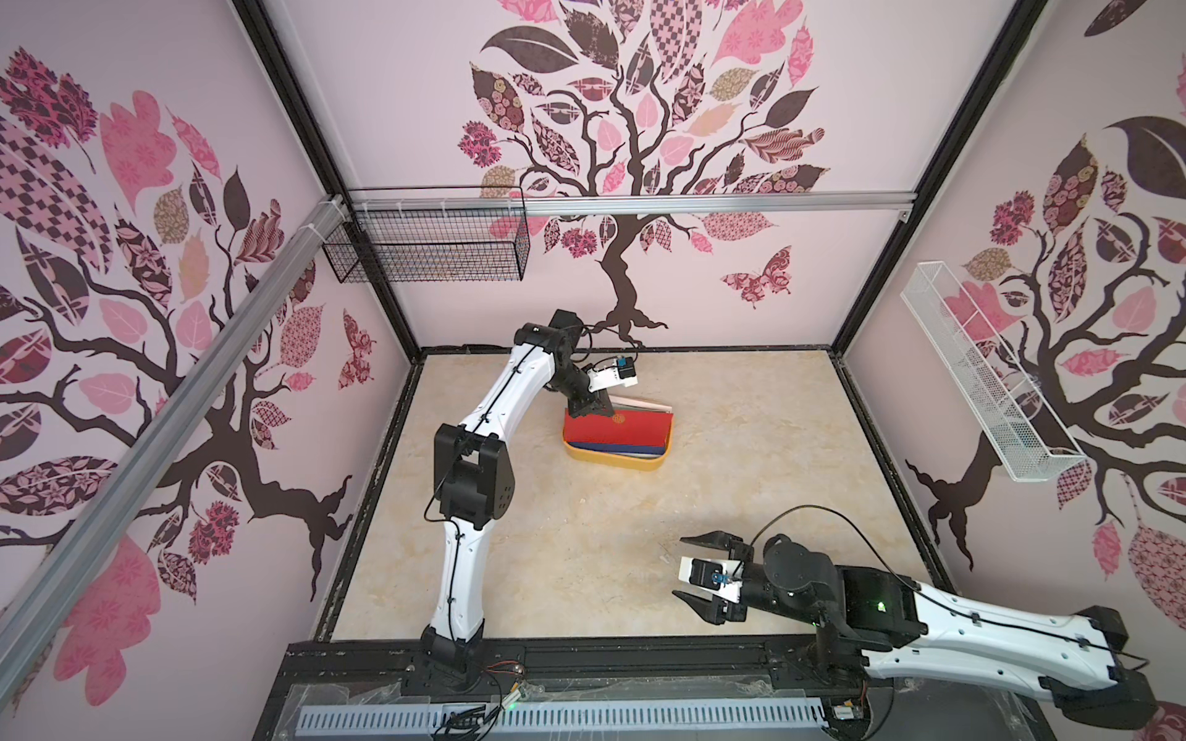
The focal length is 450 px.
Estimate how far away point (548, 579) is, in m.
0.85
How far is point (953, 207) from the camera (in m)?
0.90
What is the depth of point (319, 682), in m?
0.75
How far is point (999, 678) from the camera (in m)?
0.54
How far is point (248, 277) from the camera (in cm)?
70.5
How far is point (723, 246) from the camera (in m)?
1.05
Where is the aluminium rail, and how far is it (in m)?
(121, 501), 0.486 m
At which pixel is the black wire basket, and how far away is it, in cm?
(360, 250), 100.1 cm
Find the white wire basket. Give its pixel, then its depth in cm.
(1009, 414), 76.0 cm
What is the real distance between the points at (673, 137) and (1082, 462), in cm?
84.4
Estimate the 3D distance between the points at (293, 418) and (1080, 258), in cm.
127.2
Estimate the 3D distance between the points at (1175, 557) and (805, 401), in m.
0.65
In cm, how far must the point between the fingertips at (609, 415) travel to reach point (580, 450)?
11.7
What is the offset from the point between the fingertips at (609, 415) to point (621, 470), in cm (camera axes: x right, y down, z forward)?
2.6, 12.6, 8.2
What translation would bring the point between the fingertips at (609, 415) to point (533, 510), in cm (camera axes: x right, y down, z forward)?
-16.2, 20.4, 3.9
